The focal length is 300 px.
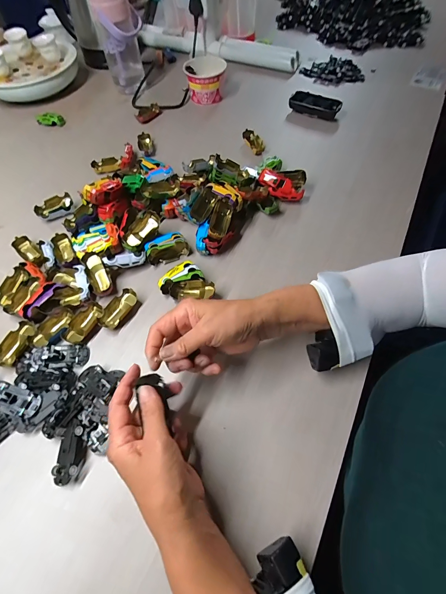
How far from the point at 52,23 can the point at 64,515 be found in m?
1.142

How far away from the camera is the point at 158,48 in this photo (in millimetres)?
835

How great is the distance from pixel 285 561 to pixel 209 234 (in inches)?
15.09

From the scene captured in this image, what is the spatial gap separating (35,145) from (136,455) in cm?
67.6

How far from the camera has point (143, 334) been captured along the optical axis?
409 mm

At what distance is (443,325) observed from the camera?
35.1 cm

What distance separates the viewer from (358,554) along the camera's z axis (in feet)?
0.713

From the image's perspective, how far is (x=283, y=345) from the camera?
1.235ft

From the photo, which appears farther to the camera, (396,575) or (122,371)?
(122,371)

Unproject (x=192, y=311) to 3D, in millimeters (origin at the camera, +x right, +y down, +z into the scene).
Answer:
(-33, 16, 324)

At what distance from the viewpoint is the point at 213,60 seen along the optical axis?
0.671m

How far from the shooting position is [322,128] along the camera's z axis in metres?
0.610

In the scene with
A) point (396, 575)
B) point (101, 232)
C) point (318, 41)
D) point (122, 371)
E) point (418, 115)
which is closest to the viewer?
point (396, 575)

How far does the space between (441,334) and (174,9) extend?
3.318 ft

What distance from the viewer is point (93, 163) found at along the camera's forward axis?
0.591 m

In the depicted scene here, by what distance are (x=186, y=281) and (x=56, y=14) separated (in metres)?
0.907

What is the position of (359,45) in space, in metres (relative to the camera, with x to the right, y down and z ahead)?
(0.301, -0.556, 0.663)

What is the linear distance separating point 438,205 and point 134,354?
104.4cm

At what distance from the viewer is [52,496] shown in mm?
321

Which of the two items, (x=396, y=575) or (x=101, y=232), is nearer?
(x=396, y=575)

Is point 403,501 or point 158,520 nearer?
point 403,501

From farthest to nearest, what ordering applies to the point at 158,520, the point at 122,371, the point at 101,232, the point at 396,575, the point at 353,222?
the point at 353,222, the point at 101,232, the point at 122,371, the point at 158,520, the point at 396,575

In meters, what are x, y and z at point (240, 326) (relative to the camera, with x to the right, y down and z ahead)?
(0.018, 0.031, 0.308)
